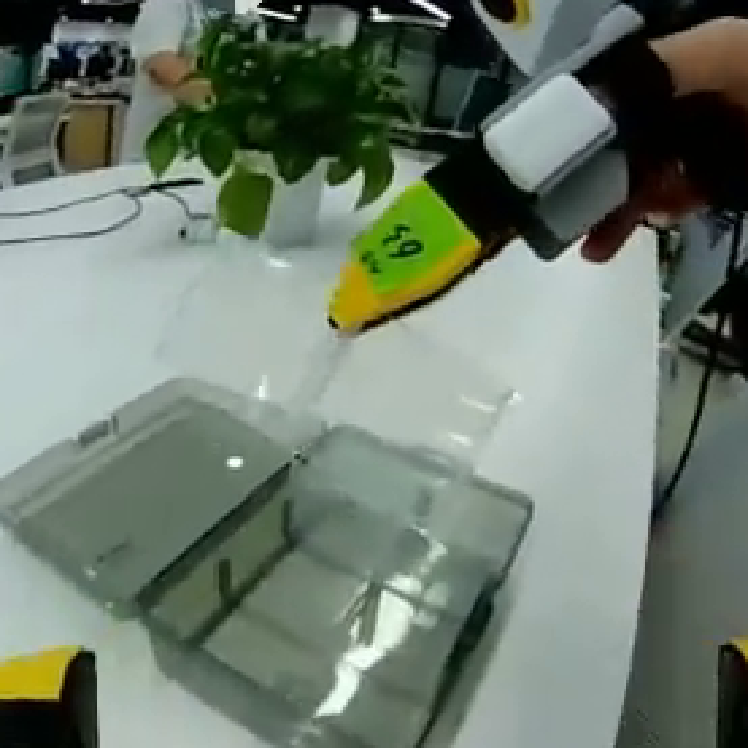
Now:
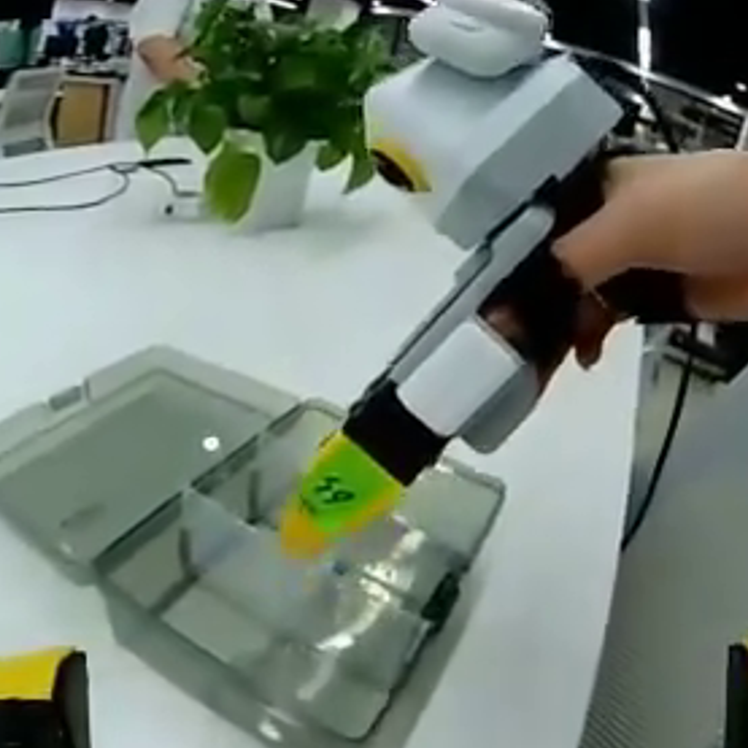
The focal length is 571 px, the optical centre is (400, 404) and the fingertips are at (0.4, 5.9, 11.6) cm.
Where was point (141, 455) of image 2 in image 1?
[173, 487]
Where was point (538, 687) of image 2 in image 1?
[573, 695]
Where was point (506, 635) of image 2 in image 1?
[539, 646]
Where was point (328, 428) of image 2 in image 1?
[357, 453]
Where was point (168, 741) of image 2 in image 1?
out of view
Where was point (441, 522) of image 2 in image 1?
[472, 539]
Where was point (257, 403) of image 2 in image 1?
[286, 431]
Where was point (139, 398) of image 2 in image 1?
[165, 429]
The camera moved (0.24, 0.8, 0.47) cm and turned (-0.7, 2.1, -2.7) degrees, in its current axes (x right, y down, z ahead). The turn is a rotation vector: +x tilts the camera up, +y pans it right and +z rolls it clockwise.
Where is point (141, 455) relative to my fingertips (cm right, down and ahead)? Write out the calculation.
In image 1: (173, 487)
Lens distortion: too large to triangulate
Depth by eye ≈ 26.3 cm
Right of the camera ≈ -12.9 cm
Down from the camera ≈ 2.5 cm
From the fingertips = (right, down, depth) − fingertips = (-12.9, 2.5, 26.3) − (0.4, 5.9, 11.6) = (-13.3, -3.4, 14.7) cm
Would the fingertips close on that exact spot? no
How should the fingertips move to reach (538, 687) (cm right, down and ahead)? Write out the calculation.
In image 1: (573, 695)
Lens distortion: too large to triangulate
Depth by eye ≈ 23.0 cm
Right of the camera ≈ 6.3 cm
Down from the camera ≈ 12.8 cm
From the fingertips = (right, down, depth) − fingertips = (6.3, 12.8, 23.0) − (0.4, 5.9, 11.6) = (5.9, 6.9, 11.4) cm
Would the fingertips close on that exact spot? no
